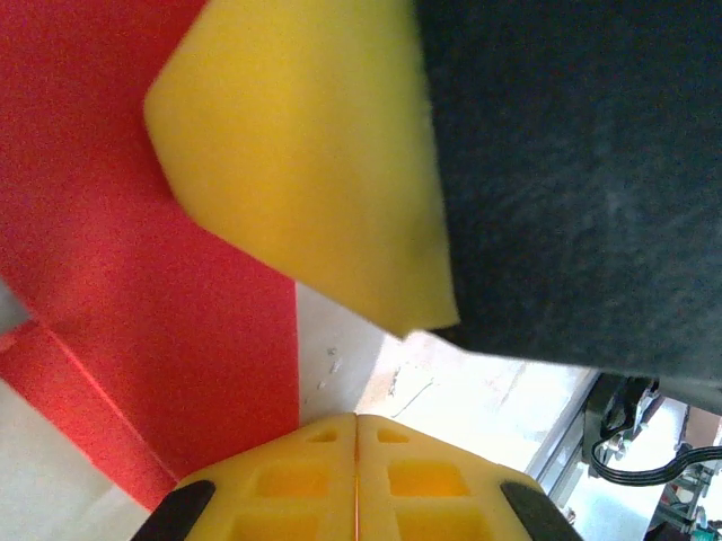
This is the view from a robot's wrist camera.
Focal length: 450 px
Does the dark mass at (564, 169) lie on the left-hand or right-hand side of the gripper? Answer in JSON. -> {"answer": "right"}
